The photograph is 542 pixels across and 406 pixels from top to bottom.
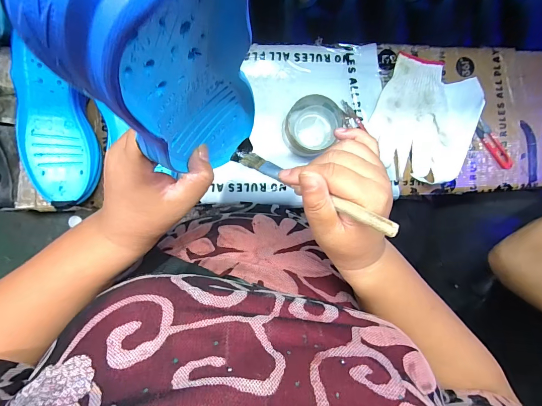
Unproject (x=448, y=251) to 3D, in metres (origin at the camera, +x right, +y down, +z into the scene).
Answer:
(0.376, 0.103, 0.652)

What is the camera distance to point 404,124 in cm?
50.4

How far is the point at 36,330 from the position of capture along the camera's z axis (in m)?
0.253

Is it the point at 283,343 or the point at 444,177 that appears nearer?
the point at 283,343

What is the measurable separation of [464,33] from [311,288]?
590mm

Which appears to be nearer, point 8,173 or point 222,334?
point 222,334

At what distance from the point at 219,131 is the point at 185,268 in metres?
0.144

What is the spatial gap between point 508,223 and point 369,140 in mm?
565

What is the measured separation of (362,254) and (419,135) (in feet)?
1.120

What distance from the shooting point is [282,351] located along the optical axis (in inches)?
7.73

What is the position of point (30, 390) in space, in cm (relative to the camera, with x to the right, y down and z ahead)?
(-13.7, 10.7, 17.5)

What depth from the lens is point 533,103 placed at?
552mm

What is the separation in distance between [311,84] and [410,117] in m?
0.172

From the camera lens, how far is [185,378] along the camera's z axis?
170mm

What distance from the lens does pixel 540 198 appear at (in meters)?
0.690

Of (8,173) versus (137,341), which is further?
(8,173)

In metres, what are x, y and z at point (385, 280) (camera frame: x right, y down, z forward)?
(0.102, 0.069, 0.273)

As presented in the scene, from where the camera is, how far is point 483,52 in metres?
0.535

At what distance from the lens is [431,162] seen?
1.647 feet

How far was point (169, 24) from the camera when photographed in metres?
0.121

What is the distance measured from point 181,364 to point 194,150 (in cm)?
15.5

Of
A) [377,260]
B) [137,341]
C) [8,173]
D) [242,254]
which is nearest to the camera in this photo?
[137,341]

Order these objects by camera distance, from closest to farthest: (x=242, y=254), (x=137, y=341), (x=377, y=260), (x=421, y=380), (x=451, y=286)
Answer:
(x=137, y=341)
(x=421, y=380)
(x=377, y=260)
(x=242, y=254)
(x=451, y=286)
